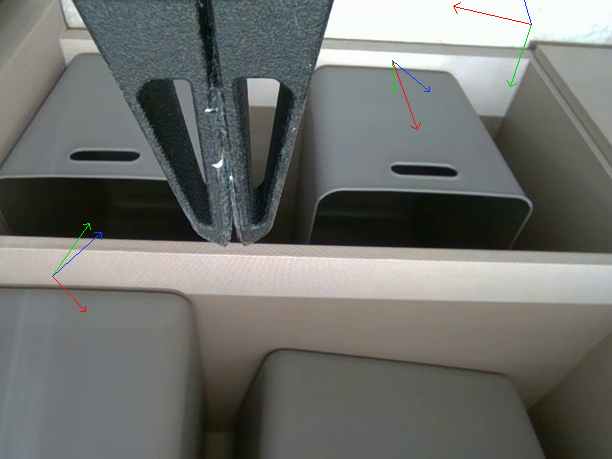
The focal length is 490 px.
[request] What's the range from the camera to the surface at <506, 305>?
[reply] Looks like 53.7 cm.
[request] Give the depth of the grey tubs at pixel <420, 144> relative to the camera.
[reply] Depth: 62.0 cm.
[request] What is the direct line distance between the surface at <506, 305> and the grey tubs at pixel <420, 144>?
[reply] My estimate is 21.7 cm.
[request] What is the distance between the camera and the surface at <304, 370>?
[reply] Its depth is about 57.0 cm.
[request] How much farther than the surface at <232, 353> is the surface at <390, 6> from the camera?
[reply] Depth difference is 13.7 cm.
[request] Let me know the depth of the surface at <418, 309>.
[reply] 53.7 cm from the camera.
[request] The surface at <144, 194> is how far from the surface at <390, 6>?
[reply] Estimated: 51.3 cm.
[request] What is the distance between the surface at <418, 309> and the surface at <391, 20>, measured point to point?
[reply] It comes to 45.7 cm.
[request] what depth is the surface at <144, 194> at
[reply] Close to 85.4 cm.
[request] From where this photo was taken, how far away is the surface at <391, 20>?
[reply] It's about 74.5 cm away.
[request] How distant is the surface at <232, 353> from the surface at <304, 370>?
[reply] It's about 9.3 cm.
